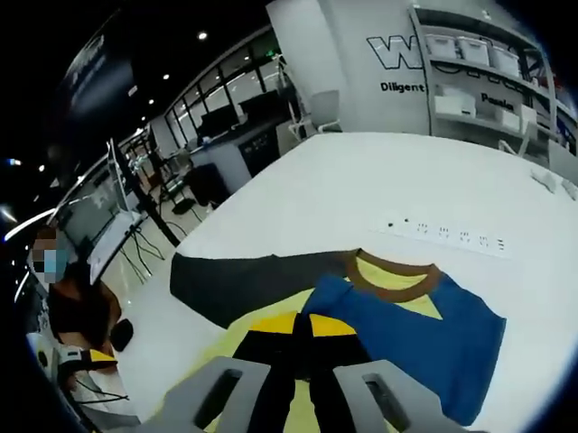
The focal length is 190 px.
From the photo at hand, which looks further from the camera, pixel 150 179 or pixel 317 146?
pixel 150 179

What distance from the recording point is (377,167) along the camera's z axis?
0.483 metres

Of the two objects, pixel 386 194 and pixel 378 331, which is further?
pixel 386 194

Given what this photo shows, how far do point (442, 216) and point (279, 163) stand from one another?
575 mm

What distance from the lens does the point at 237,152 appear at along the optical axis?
1.831 m

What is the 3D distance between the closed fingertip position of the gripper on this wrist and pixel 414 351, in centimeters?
12.6

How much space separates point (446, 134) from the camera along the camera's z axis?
150.5 centimetres

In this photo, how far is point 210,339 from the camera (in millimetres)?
230

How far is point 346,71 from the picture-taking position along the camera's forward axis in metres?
1.669

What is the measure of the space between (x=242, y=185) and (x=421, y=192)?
2061mm

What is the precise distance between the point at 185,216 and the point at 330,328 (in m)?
2.978

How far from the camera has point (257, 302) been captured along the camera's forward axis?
26.4 cm

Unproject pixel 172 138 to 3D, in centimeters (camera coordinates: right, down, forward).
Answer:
(-406.9, -280.6, 464.0)

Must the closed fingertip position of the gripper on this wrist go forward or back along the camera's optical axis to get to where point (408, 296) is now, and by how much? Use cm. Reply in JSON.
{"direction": "forward", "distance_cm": 7.7}

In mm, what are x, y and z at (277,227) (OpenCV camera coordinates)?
(-44, 4, 394)

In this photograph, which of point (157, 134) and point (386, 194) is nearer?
point (386, 194)

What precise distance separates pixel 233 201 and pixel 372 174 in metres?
0.407

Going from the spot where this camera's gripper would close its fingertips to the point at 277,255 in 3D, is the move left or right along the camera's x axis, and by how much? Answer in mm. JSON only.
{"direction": "left", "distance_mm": 49}

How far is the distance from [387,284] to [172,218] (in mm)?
3218

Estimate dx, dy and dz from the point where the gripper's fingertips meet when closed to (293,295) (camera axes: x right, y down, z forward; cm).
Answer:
(-2.0, 4.4, 13.3)

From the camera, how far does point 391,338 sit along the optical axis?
0.523 feet

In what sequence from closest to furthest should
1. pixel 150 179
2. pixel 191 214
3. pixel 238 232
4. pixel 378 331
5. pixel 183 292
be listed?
pixel 378 331
pixel 183 292
pixel 238 232
pixel 191 214
pixel 150 179

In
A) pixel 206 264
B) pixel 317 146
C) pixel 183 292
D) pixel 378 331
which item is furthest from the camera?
pixel 317 146

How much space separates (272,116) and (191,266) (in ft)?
8.371

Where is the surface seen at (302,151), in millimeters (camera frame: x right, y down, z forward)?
(12, -311, 749)

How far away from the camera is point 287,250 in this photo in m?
0.336

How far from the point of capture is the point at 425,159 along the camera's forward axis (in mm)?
461
